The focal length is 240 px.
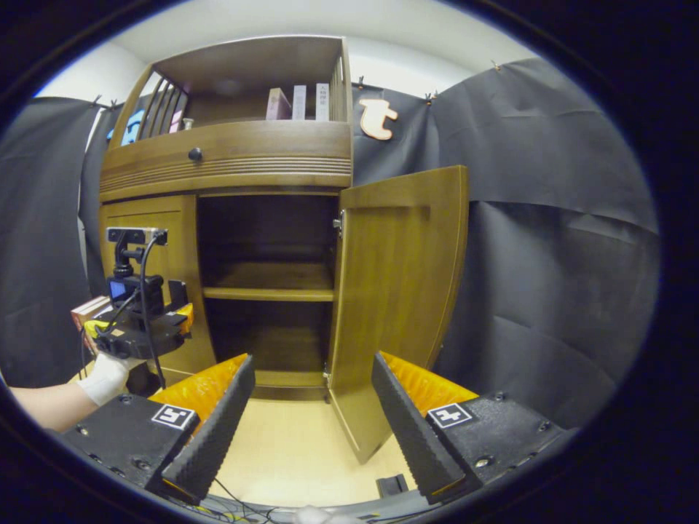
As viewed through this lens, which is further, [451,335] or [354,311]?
[451,335]

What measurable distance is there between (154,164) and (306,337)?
724mm

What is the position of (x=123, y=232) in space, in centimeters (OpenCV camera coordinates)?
(-24.6, -4.1, 16.4)

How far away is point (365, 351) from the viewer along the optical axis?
0.31 meters

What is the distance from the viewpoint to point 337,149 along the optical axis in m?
0.37

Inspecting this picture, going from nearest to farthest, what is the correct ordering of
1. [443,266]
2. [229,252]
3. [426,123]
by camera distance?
1. [443,266]
2. [229,252]
3. [426,123]

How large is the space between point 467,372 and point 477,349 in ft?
0.46

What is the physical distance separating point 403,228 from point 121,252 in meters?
0.31

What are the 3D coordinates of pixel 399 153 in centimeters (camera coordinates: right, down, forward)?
(26.0, -58.9, 99.4)

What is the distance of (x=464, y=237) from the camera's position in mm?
148

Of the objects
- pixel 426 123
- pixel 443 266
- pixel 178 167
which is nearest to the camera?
pixel 443 266

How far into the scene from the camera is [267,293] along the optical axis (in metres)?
0.43

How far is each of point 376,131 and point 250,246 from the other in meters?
0.83

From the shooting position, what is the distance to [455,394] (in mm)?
86

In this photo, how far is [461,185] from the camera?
0.14 metres

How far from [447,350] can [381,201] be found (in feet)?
3.36

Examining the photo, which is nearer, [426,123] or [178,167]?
[178,167]

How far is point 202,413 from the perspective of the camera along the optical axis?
63mm

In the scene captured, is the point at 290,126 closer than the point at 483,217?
Yes

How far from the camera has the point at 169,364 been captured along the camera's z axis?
38.6 centimetres

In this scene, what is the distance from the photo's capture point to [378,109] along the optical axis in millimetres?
922

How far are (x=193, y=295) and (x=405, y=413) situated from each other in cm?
45.5

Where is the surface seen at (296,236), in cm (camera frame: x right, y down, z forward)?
(-18.0, -9.9, 78.2)
